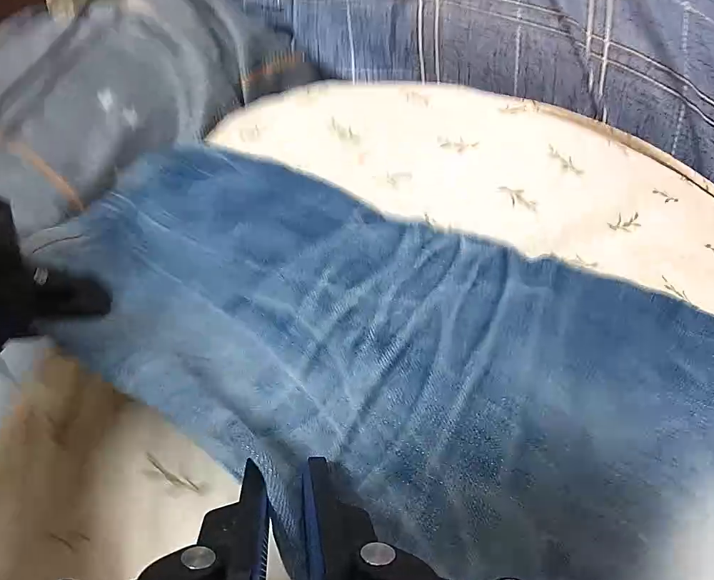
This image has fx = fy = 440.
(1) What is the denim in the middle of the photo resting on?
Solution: A cream surface with a leafy sprig print
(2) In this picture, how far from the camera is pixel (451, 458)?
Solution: 14.6 cm
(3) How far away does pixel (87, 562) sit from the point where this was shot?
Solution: 13.0 cm
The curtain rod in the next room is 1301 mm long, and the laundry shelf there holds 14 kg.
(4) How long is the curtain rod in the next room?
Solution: The curtain rod is 1301 mm long.
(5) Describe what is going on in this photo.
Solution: A piece of faded, creased denim is stretched across the view, with a pair of gripper jaws at its lower edge. Another gripper-like part shows at the left, and more fabric lies around the back of the scene.
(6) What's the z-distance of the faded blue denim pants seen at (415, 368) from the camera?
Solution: 16.9 cm
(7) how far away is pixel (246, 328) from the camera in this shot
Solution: 18.0 cm
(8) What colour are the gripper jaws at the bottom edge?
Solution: Black
